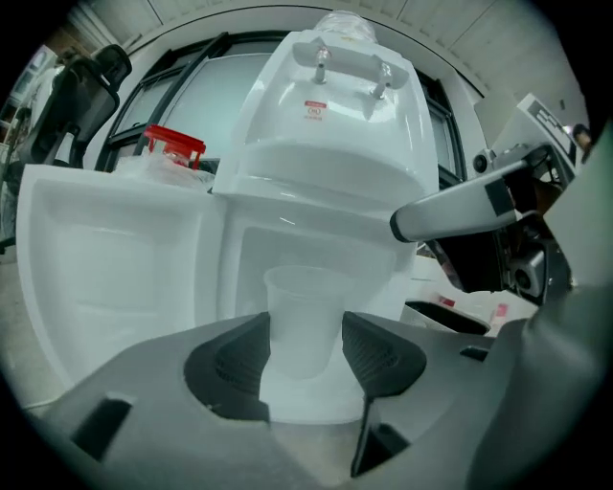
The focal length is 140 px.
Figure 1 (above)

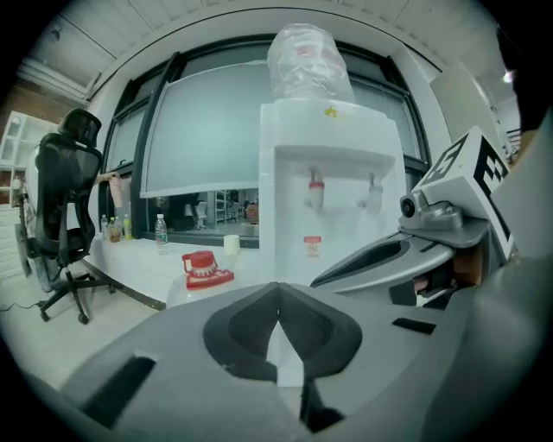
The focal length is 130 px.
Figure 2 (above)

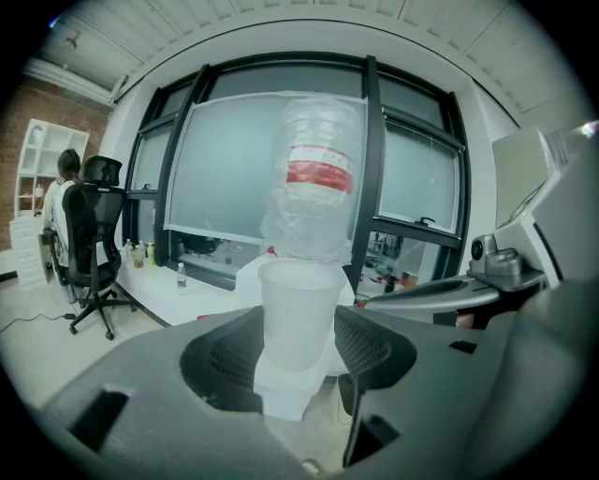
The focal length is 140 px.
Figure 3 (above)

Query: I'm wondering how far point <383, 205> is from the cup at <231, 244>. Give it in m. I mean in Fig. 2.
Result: 0.658 m
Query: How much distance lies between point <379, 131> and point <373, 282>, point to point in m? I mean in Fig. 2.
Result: 0.287 m
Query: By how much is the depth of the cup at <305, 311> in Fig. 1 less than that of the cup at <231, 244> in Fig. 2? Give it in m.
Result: 0.584 m
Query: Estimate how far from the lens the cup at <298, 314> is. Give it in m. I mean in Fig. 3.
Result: 0.082 m
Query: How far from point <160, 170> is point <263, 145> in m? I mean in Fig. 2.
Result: 1.171 m
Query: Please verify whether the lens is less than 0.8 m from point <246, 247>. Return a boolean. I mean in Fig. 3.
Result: false
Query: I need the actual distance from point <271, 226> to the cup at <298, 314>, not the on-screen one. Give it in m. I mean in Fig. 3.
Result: 0.304 m
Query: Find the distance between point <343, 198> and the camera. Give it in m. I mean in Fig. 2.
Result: 0.237 m
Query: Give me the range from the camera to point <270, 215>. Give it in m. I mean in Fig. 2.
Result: 0.218 m
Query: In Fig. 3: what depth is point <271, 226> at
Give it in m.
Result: 0.365 m
